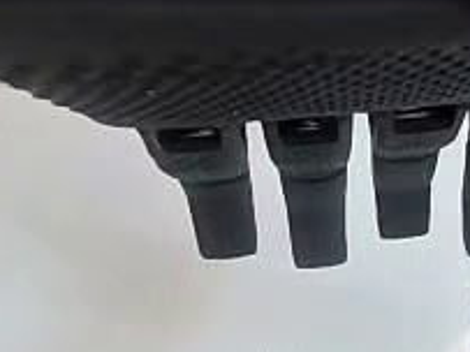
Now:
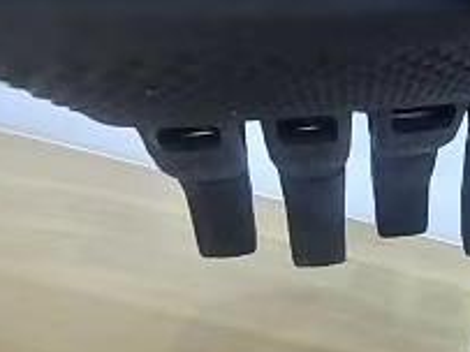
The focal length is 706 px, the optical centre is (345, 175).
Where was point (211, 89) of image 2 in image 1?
on the gripper
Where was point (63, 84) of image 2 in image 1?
on the gripper
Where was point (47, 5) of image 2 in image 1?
on the gripper
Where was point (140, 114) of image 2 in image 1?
on the gripper
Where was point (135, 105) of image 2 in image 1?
on the gripper
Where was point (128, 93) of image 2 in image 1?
on the gripper
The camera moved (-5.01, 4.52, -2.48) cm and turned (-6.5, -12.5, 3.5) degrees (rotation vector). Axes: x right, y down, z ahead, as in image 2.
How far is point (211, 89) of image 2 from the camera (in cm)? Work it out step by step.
In image 1: it moves with the camera, so can't triangulate
Depth: about 8.3 cm
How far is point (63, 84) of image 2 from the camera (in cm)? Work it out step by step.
In image 1: it moves with the camera, so can't triangulate
Depth: about 7.7 cm
